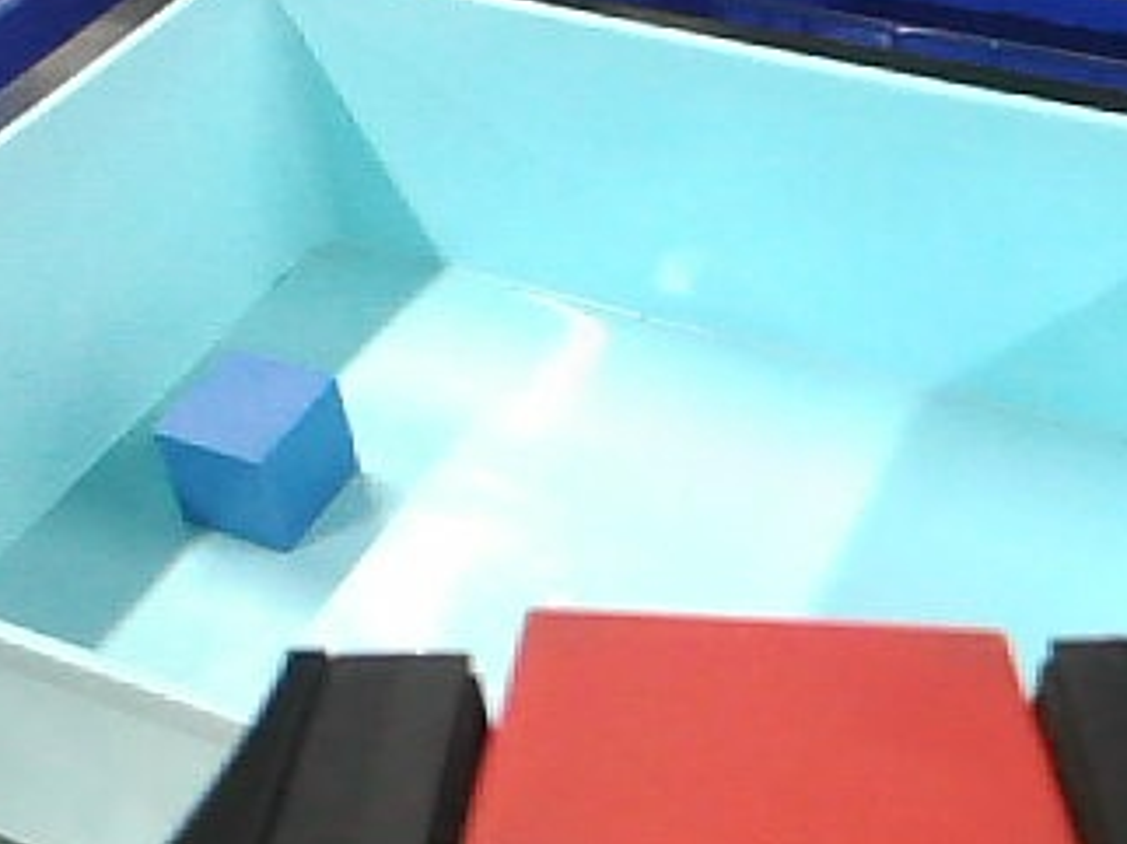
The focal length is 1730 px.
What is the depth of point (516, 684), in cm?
11.1
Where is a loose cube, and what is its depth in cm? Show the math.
Location: (257, 446)
Edge pixels: (167, 417), (353, 479)
Apparent size = sqrt((353 - 167)^2 + (479 - 417)^2) = 196 px
Physical size: about 5.2 cm
Distance from the camera = focal length * physical size / apparent size = 1730 * 5.2 / 196 = 45.9 cm
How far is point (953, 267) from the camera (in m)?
0.470
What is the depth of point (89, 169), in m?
0.465
